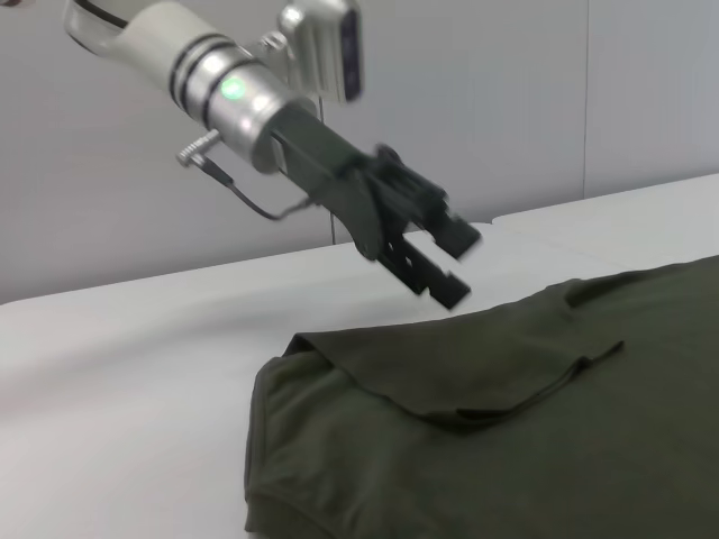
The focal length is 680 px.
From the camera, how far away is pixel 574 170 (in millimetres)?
990

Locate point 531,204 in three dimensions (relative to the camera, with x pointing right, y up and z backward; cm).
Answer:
(23.8, 9.5, -97.9)

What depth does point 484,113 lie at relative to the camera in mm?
911

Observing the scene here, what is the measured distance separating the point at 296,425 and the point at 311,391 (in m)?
0.039

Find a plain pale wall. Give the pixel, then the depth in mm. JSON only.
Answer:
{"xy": [114, 191], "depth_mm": 767}

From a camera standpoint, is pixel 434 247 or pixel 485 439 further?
pixel 434 247

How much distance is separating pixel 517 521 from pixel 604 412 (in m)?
0.115

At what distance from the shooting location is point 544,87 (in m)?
0.934

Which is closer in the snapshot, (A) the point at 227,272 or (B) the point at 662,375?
(B) the point at 662,375

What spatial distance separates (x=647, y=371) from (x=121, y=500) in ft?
1.070

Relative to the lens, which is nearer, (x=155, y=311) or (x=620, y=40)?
(x=155, y=311)

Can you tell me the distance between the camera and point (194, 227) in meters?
0.811

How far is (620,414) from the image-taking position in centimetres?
39.3

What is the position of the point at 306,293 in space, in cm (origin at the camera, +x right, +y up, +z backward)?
(-6.0, -2.3, -67.9)

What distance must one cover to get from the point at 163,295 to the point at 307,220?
0.729 ft

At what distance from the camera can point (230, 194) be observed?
81.6 cm

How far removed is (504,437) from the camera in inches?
14.94

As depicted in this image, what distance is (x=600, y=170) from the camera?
1.007 metres
